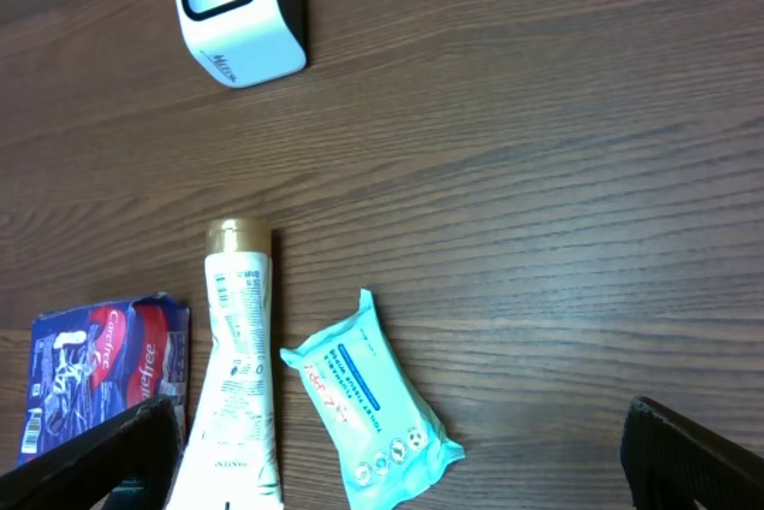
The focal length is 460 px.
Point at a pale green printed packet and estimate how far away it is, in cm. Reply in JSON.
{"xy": [396, 448], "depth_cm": 27.9}
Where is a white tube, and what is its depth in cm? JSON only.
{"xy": [227, 479], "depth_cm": 30.9}
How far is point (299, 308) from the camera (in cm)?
35.2
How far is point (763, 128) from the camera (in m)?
0.271
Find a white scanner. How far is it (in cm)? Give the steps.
Pixel: (242, 34)
Edges: (187, 43), (302, 43)
Apparent span = 302 - 187 = 115 px
Real span ≈ 9.2 cm
Distance = focal length · real span / apparent span = 460 · 9.2 / 115 = 36.8 cm
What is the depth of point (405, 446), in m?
0.277
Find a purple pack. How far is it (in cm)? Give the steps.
Pixel: (108, 346)
Edges: (28, 389), (187, 362)
Apparent span = √((187 - 28)² + (389 - 362)²) = 161 px
Real span ≈ 12.2 cm
Distance = focal length · real span / apparent span = 460 · 12.2 / 161 = 34.9 cm
